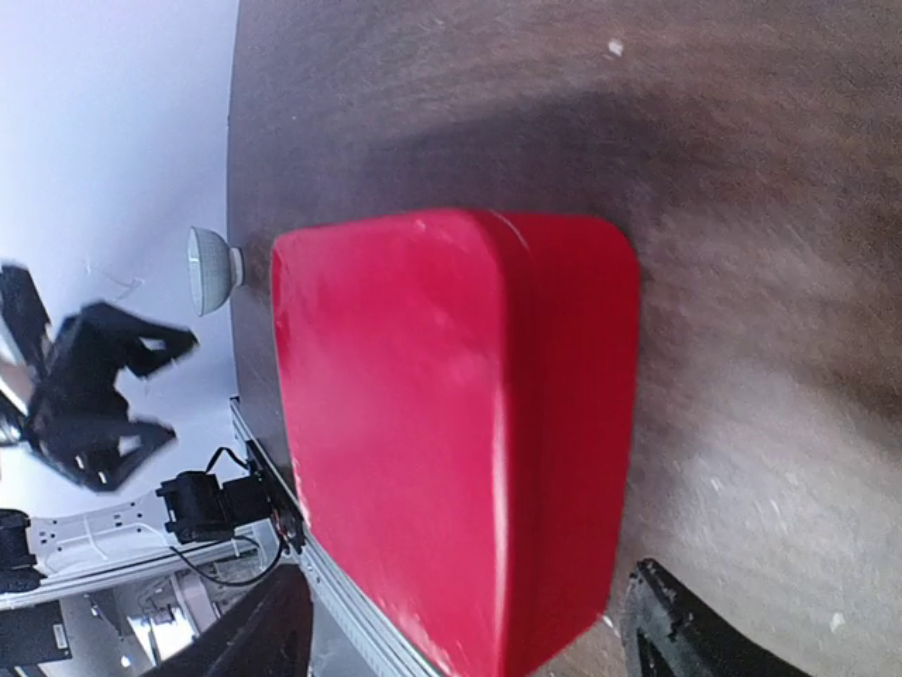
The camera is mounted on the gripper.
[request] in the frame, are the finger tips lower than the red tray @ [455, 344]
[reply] yes
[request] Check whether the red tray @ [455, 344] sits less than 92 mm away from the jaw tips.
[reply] yes
